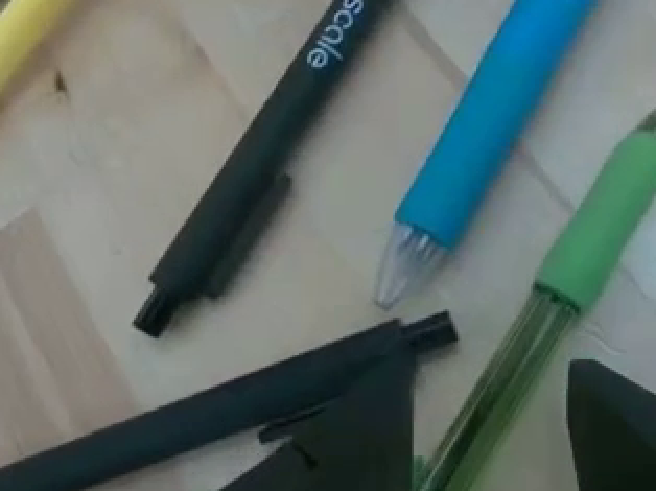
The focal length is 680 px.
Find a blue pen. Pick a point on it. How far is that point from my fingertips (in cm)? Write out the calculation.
Where the fingertips would meet: at (496, 383), depth ≈ 10.9 cm
Blue pen: at (489, 113), depth ≈ 13.3 cm
Forward = object depth − fingertip depth = 13.3 − 10.9 = 2.4 cm
Right of the fingertips ≈ 0.1 cm
Down from the fingertips ≈ -4.8 cm
Distance = √(forward² + right² + down²) = √(2.4² + 0.1² + (-4.8)²) = 5.4 cm
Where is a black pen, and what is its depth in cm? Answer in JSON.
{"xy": [201, 262], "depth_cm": 13.8}
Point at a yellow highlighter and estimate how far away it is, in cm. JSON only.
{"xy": [11, 40], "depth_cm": 15.9}
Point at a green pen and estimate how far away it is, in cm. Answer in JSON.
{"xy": [581, 260], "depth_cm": 12.5}
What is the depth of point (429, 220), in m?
0.128
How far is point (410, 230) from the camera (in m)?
0.133
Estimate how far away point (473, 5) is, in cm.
15.0
